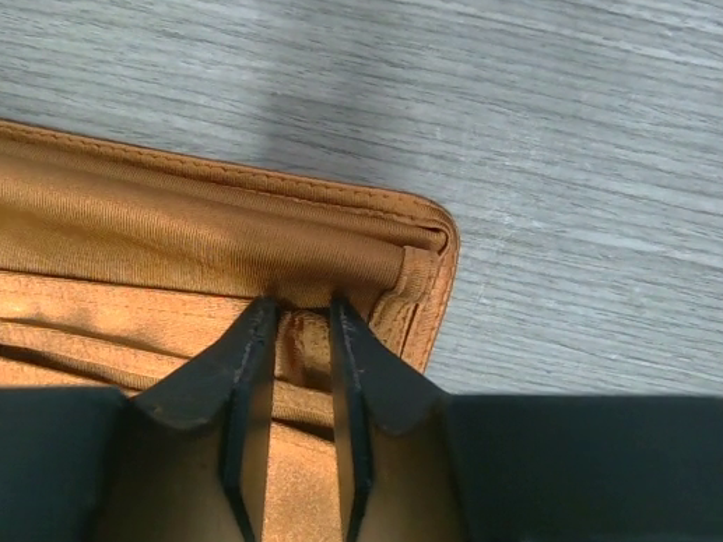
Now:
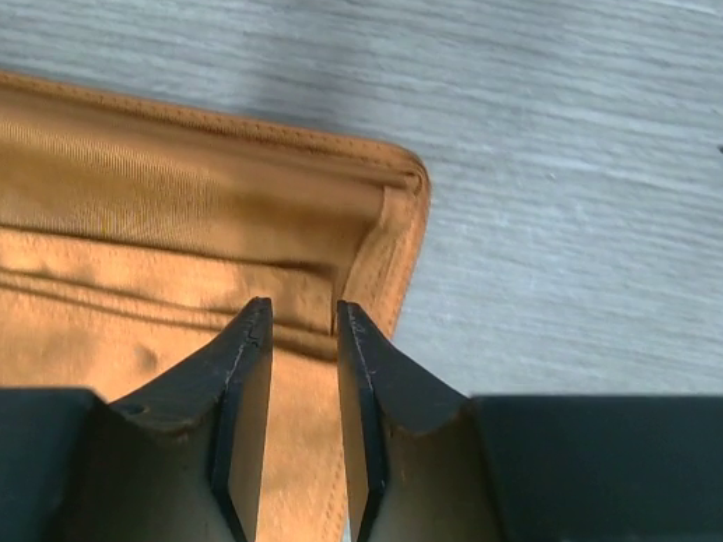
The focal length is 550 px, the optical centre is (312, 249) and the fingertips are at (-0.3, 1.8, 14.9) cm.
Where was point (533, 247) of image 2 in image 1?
[583, 330]
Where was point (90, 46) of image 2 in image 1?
[106, 104]
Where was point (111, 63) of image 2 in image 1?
[128, 122]
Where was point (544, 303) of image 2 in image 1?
[592, 389]
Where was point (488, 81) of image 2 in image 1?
[541, 153]
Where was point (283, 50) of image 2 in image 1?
[315, 114]
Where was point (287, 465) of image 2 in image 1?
out of view
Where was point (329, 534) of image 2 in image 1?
out of view
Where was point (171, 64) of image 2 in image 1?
[193, 126]
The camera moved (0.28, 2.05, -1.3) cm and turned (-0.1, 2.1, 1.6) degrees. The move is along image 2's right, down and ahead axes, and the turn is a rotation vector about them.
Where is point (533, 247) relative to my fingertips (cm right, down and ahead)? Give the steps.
In image 1: (583, 330)
Lens distortion: small
Corrected for the turn = (583, 330) rotated by (0.1, -2.1, -1.6) degrees = (560, 320)
Shift in y = 320 - 247 = 73 px
Pixels from centre = 320 - 249 = 71 px
Depth = (focal length * move down - pixels from centre * move ahead) / shift = (550 * 2.05 - 71 * (-1.3)) / 73 = (1127.5 - (-92.3)) / 73 = 1219.8 / 73 = 16.7 cm
Right of the camera = (x - centre x) * depth / focal length = (533 - 312) * 16.7 / 550 = 6.7 cm
Down from the camera = (y - centre y) * depth / focal length = (247 - 249) * 16.7 / 550 = -0.1 cm
From the fingertips = (right, down, depth) - fingertips = (6.7, -0.1, 16.7) - (-0.3, 1.8, 14.9) = (7.0, -1.9, 1.8) cm
Between the fingers? no
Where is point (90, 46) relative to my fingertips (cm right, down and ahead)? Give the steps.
In image 1: (106, 104)
Lens distortion: small
Corrected for the turn = (106, 104) rotated by (0.1, -2.1, -1.6) degrees = (79, 107)
Shift in y = 107 - 46 = 61 px
Pixels from centre = 107 - 249 = -142 px
Depth = (focal length * move down - pixels from centre * move ahead) / shift = (550 * 2.05 - (-142) * (-1.3)) / 61 = (1127.5 - 184.6) / 61 = 942.9 / 61 = 15.5 cm
Right of the camera = (x - centre x) * depth / focal length = (90 - 312) * 15.5 / 550 = -6.3 cm
Down from the camera = (y - centre y) * depth / focal length = (46 - 249) * 15.5 / 550 = -5.7 cm
From the fingertips = (right, down, depth) - fingertips = (-6.3, -5.7, 15.5) - (-0.3, 1.8, 14.9) = (-6.0, -7.5, 0.6) cm
Between the fingers? no
